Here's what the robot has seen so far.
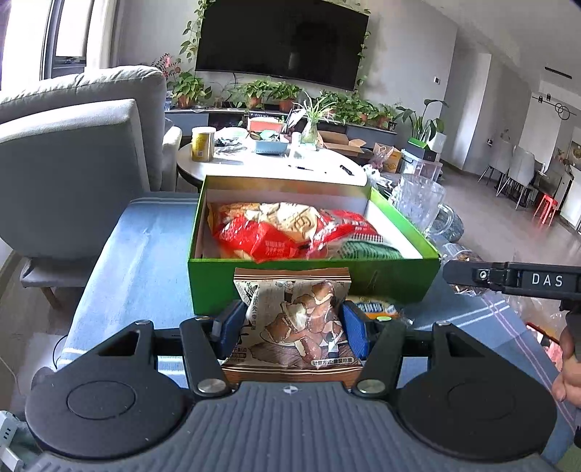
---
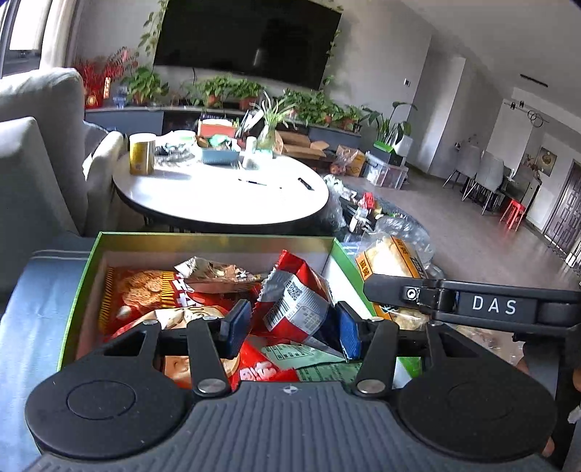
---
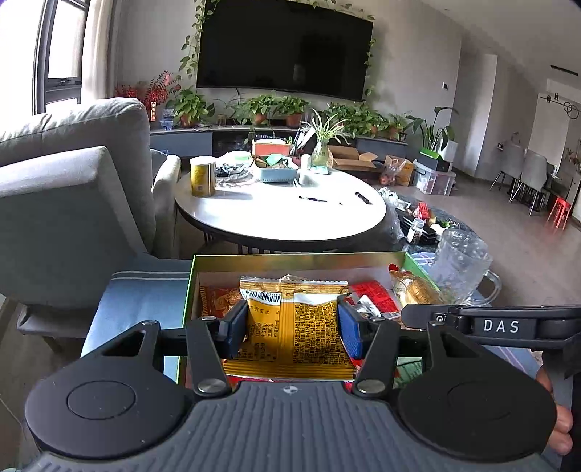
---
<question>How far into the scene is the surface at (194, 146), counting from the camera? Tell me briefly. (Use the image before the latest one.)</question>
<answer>It's roughly 85.4 centimeters from the lens.</answer>
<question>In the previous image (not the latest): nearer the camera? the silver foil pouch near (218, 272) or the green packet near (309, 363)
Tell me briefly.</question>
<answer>Going with the green packet.</answer>
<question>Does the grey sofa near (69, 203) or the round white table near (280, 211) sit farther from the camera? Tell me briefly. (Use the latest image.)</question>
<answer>I think the round white table.</answer>
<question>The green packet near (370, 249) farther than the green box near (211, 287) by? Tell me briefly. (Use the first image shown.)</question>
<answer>Around 6.4 centimeters deeper.</answer>
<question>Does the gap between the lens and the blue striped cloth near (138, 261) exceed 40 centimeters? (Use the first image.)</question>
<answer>No</answer>
